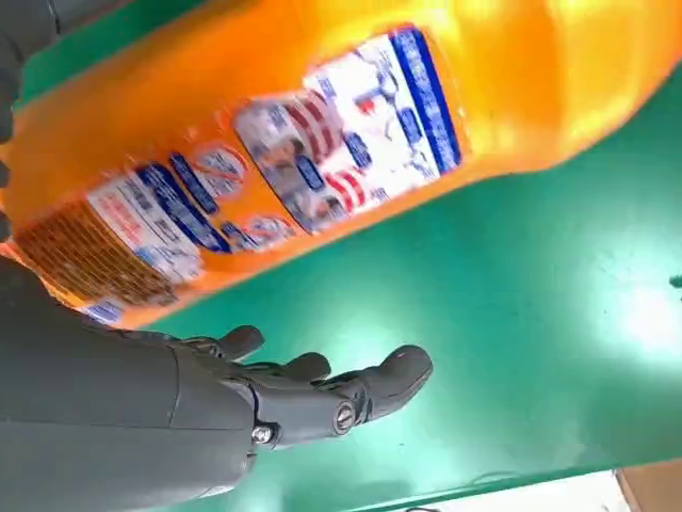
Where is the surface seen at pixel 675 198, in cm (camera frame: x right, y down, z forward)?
(17.4, -3.0, 24.7)

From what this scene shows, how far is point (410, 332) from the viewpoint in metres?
0.33

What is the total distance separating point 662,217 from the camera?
0.26m

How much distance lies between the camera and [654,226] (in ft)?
0.86

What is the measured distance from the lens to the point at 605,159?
22.0 cm

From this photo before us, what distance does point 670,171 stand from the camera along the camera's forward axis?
0.23 meters

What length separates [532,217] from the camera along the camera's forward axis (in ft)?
0.81

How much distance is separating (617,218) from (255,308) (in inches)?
8.49

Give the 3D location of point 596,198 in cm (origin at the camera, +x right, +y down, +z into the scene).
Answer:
(13.0, -2.9, 24.1)

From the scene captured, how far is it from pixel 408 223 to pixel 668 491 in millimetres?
623

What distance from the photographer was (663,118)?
8.01 inches

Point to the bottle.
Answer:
[326, 149]

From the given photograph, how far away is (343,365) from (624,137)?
0.24 metres

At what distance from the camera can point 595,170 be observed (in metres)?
0.22
